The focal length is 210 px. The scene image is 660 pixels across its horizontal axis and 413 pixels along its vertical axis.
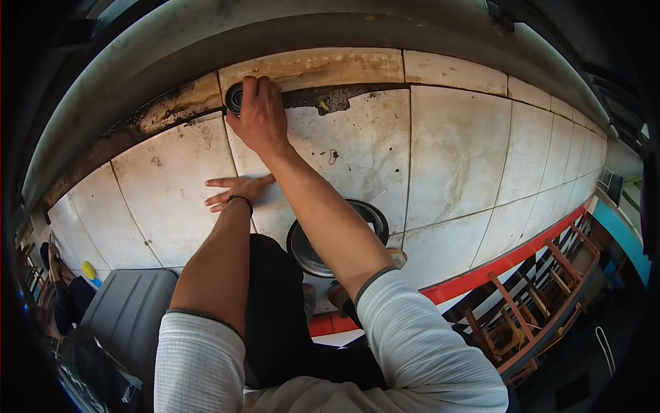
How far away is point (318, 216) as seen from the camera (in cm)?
28.5

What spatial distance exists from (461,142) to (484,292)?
204.8 centimetres

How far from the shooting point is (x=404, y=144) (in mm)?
461

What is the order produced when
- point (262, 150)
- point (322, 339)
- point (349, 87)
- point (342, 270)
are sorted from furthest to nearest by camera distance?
point (322, 339)
point (349, 87)
point (262, 150)
point (342, 270)

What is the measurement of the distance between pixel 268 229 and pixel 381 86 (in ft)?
1.421

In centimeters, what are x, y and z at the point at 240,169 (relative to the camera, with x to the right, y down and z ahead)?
(-20.4, -8.0, 43.1)

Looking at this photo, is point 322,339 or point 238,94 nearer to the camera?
point 238,94

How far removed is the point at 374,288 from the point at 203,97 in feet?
1.577

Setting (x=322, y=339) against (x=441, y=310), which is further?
(x=441, y=310)

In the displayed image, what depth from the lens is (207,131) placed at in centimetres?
37.4

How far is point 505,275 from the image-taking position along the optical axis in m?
1.226

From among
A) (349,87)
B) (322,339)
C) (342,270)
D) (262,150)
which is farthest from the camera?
(322,339)

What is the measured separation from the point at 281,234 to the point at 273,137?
28.9 cm

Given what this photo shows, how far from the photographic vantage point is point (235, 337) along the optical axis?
15.9 cm

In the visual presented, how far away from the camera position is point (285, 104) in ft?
1.271

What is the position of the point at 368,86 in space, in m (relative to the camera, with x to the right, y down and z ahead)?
(0.075, -0.257, 0.399)

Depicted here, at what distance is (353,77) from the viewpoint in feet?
1.262

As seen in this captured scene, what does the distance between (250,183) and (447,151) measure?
0.484 m

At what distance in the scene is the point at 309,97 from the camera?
39.0 centimetres

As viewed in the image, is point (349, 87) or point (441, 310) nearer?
point (349, 87)

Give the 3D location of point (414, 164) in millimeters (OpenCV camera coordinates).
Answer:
(202, -104, 493)

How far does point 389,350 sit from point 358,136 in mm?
397

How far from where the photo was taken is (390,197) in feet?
1.736
